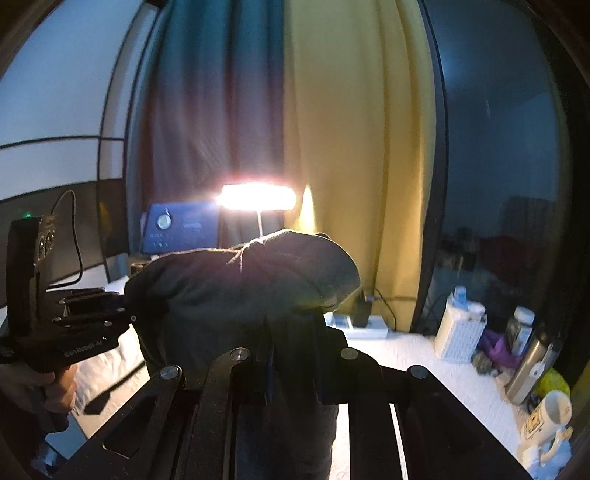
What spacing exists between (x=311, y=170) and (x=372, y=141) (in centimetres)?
15.0

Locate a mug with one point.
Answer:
(545, 417)

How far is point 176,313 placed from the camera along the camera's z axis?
140 millimetres

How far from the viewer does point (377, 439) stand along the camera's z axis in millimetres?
39

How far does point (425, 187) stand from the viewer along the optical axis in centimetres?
36.0

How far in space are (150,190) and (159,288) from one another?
2.163 ft

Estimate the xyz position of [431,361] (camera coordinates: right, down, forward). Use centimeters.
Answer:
(31.3, 24.5, 40.7)

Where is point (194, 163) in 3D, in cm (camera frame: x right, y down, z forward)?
(-30.1, -27.2, 61.2)

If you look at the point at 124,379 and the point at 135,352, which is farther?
the point at 135,352

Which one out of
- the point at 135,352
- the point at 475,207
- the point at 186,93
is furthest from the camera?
the point at 186,93

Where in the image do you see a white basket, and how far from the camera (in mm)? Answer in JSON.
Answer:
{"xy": [459, 328], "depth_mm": 373}

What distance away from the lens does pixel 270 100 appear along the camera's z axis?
0.433 meters

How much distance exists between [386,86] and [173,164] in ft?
2.101

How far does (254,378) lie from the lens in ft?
0.229

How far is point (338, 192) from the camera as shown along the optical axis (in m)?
0.469

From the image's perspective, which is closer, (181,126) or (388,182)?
(388,182)

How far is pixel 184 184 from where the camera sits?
2.098 ft

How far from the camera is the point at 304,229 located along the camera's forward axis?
1.674 ft

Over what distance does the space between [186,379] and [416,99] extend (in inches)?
19.84

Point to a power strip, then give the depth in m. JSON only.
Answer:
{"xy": [372, 330], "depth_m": 0.508}
